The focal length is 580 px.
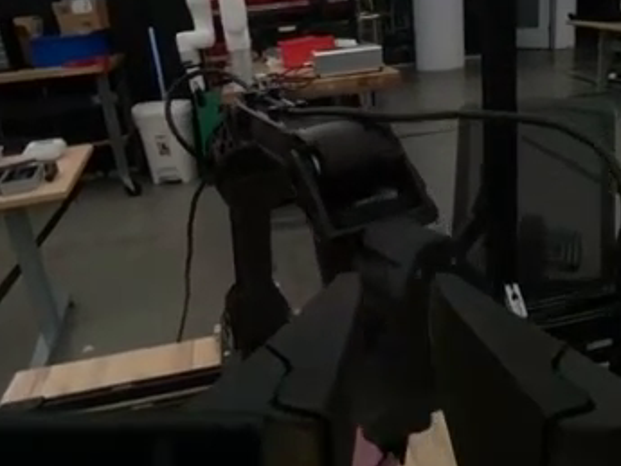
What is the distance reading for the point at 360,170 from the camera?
0.39 metres

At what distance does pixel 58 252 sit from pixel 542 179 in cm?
308.9

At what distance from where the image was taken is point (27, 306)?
3.14 metres

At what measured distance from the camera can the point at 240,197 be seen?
2.074ft

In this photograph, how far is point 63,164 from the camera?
2508 millimetres

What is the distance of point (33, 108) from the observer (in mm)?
4557

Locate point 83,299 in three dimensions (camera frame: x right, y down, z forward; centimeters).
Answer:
(-117.6, 34.4, 314.8)

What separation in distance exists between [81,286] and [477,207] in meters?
2.92

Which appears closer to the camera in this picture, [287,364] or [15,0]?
[287,364]

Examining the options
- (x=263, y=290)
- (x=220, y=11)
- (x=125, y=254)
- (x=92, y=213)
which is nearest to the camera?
(x=263, y=290)

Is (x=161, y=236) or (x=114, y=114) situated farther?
(x=114, y=114)

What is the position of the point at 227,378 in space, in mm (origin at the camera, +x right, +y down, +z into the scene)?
(-9, 17, 69)

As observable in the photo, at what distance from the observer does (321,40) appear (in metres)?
2.82

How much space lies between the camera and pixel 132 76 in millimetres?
4859

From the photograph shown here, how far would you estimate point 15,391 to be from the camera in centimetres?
93.3

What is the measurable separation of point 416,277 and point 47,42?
15.458 feet

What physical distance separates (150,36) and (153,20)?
5.29 inches

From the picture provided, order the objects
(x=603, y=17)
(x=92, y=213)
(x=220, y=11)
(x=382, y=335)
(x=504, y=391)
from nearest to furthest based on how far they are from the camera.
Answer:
(x=504, y=391) < (x=382, y=335) < (x=220, y=11) < (x=92, y=213) < (x=603, y=17)

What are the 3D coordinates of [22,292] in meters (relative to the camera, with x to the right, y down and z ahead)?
(-1.561, 0.320, 3.301)

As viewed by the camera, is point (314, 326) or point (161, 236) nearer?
point (314, 326)

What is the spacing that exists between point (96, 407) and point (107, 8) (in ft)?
14.83

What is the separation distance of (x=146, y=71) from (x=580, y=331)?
460.5 cm

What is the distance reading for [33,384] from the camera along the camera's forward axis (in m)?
0.95
